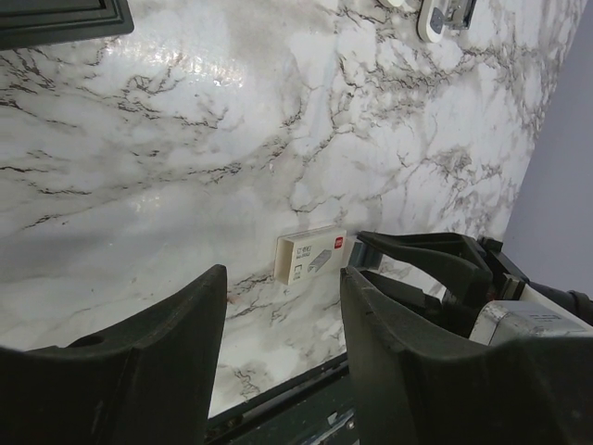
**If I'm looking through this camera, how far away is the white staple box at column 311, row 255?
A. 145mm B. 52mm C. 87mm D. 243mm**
D

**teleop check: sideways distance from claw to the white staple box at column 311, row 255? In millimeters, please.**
right by 15mm

